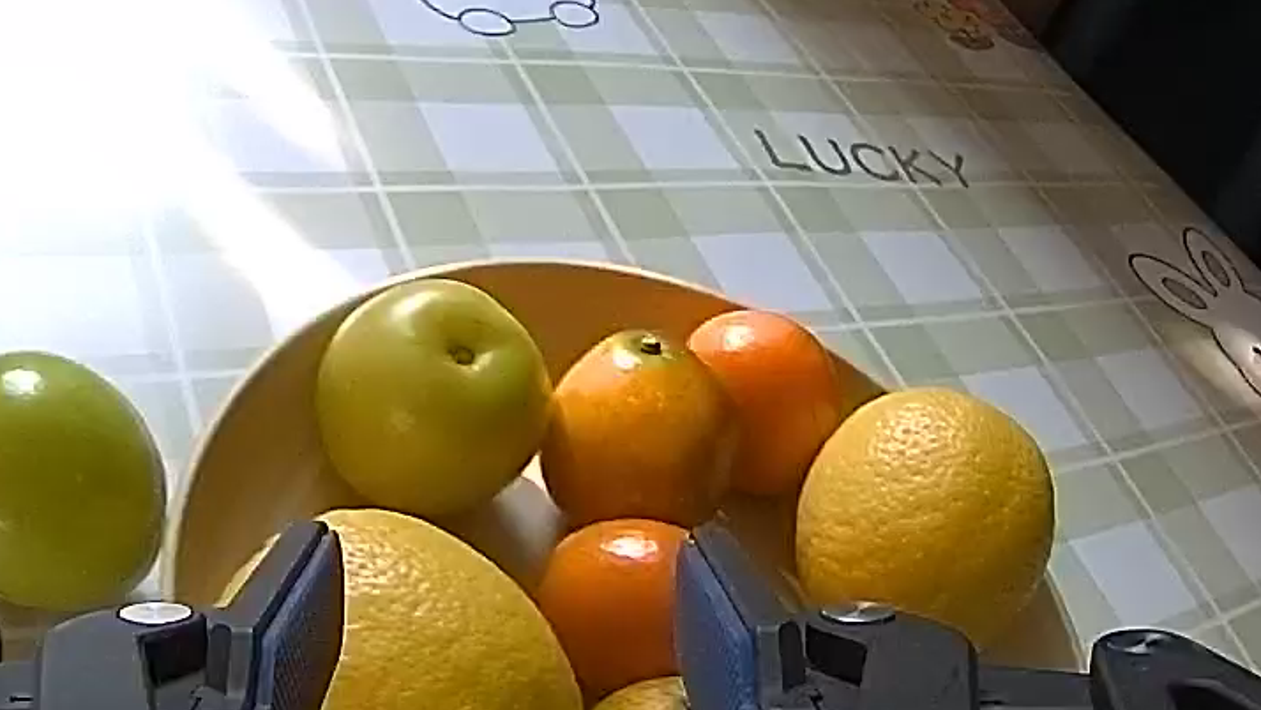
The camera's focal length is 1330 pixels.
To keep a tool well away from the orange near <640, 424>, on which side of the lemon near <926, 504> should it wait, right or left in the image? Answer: right
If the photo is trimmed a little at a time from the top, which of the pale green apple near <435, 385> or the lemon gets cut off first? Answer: the pale green apple
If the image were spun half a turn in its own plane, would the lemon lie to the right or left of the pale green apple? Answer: left
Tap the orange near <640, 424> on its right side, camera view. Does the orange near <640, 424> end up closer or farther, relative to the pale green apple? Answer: closer
